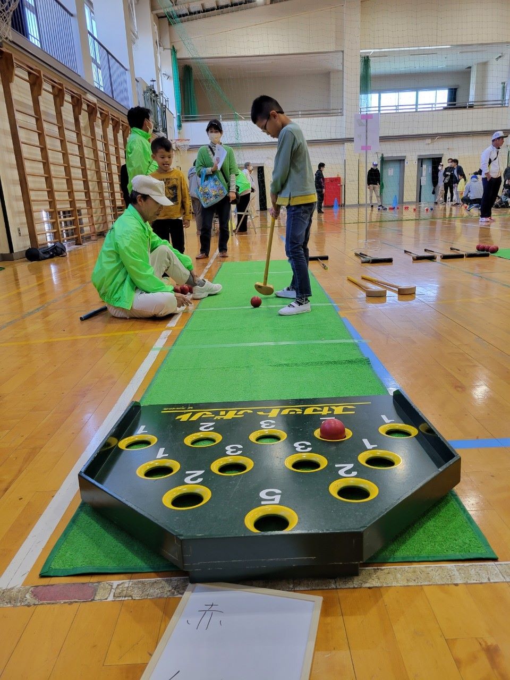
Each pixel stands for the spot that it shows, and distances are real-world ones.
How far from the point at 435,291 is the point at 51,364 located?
327 cm

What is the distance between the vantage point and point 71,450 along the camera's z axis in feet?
6.35

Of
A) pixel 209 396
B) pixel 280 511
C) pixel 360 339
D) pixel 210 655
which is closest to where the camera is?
pixel 210 655

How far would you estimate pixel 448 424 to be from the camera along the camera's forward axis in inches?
77.6

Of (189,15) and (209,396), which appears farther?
(189,15)

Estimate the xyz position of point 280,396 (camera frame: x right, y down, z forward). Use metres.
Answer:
(0.12, 0.26, 2.25)

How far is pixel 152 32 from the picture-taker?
1603cm

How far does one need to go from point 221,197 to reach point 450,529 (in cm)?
559

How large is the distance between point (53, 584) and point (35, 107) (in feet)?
30.1

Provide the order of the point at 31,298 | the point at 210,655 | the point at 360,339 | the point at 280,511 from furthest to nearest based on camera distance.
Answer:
the point at 31,298 → the point at 360,339 → the point at 280,511 → the point at 210,655

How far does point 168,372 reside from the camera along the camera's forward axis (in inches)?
106

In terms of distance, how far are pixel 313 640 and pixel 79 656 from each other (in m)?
0.50

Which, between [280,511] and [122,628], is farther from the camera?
[280,511]

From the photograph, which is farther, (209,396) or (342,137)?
(342,137)

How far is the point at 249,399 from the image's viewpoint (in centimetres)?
223

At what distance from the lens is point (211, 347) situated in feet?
10.3

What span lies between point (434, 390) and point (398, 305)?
5.81ft

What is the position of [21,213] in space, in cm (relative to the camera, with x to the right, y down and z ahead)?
(-391, -211, 824)

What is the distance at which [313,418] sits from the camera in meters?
1.88

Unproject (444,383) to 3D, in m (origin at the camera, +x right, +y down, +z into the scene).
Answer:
(0.91, 0.21, 2.38)

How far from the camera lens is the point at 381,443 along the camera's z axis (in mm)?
1668

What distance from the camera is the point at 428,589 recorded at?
1.18 m

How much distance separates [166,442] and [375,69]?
76.1 ft
